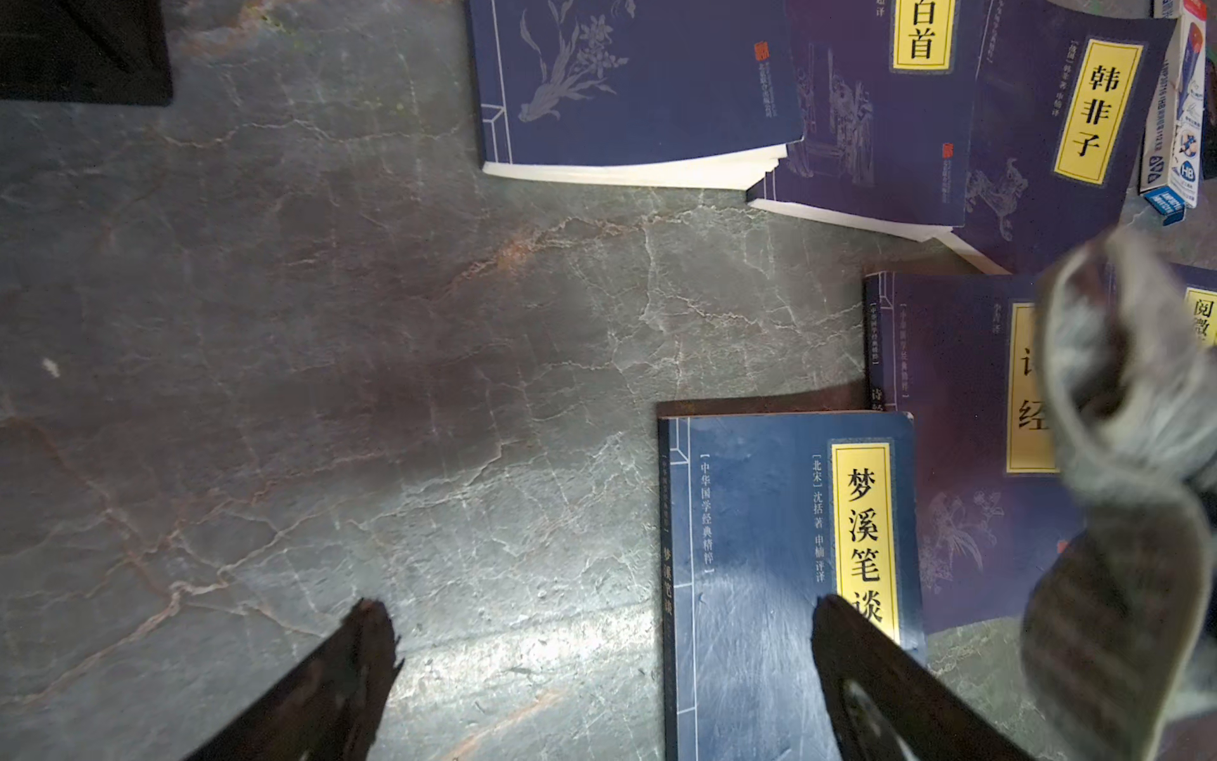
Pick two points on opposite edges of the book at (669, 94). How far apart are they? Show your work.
True span ~ 12.8 cm
Edge pixels: (478, 94), (795, 94)
Apparent span = 795 - 478 = 317 px
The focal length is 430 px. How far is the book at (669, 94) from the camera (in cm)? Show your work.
Depth = focal length * true span / apparent span = 430 * 12.8 / 317 = 17.4 cm
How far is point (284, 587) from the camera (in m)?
0.143
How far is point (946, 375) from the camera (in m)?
0.239
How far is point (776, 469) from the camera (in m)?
0.204
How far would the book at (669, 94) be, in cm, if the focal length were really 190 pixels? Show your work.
Depth = focal length * true span / apparent span = 190 * 12.8 / 317 = 7.7 cm
